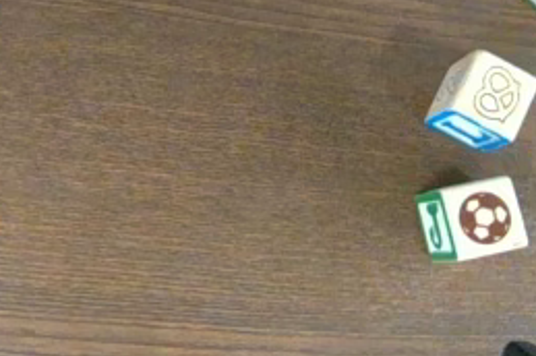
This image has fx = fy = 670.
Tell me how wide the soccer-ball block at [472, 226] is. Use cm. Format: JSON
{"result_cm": 3.9}
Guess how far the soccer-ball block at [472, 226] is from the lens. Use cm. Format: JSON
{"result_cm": 27.3}
